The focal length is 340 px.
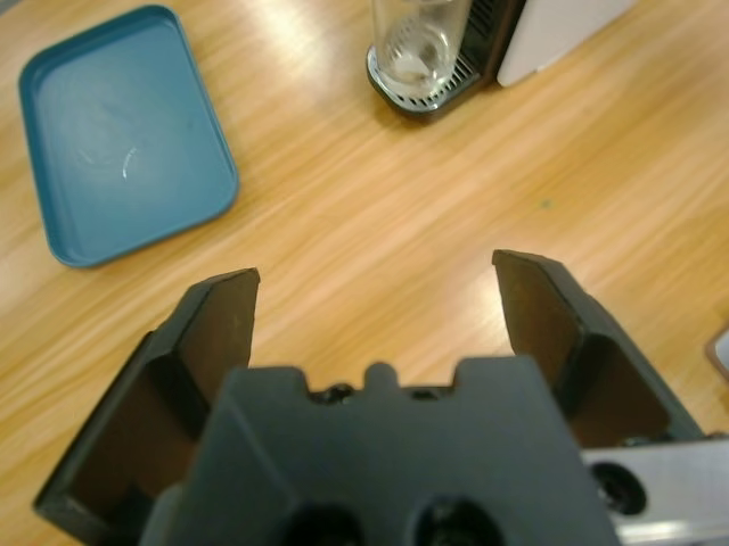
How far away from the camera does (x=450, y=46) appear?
24.7cm

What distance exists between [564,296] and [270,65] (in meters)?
0.352

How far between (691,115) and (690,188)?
7.6cm

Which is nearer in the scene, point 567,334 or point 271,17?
point 567,334

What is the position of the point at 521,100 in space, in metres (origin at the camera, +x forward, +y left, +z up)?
(0.308, -0.136, 0.178)

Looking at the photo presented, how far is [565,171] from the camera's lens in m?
0.295

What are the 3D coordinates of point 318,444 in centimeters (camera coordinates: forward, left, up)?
(4.5, 0.7, -2.0)

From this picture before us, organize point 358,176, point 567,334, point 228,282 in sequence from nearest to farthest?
point 567,334, point 228,282, point 358,176

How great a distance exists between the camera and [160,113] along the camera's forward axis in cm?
31.0

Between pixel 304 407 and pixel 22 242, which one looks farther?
pixel 22 242

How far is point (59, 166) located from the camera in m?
0.303

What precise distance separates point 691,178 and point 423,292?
26.1 cm

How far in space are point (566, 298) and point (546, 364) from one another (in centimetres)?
2.0

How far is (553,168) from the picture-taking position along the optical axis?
29.6 cm

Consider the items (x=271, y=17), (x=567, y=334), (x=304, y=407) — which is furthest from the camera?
(x=271, y=17)

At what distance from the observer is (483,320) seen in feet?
0.900

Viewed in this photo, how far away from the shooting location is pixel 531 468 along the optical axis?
0.041 m

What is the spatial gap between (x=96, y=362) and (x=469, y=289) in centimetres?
31.2

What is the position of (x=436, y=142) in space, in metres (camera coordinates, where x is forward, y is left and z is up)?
(0.302, -0.058, 0.136)

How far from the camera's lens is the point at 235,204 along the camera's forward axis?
29.6 centimetres

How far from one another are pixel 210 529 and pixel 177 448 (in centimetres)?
5.0

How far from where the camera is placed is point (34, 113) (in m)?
0.309

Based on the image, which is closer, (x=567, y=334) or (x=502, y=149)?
(x=567, y=334)
